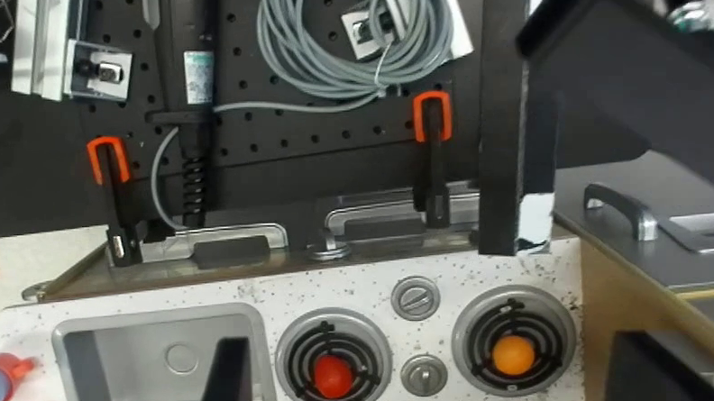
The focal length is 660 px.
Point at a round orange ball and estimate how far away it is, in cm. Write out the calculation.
Pixel: (514, 353)
Opposite edges: (491, 355), (536, 355)
Size in the image = 536 − 491 = 45 px
Actual size ≈ 4.7 cm
Depth = focal length × actual size / size in the image = 660 × 4.7 / 45 = 68.9 cm
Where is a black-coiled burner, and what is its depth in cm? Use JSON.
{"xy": [323, 339], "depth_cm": 73.7}
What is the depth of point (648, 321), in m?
0.571
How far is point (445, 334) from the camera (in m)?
0.737
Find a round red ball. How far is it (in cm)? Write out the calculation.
Pixel: (334, 376)
Opposite edges: (334, 355), (334, 399)
Size in the image = 399 − 355 = 44 px
Actual size ≈ 4.8 cm
Depth = focal length × actual size / size in the image = 660 × 4.8 / 44 = 72.0 cm
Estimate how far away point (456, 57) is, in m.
0.476
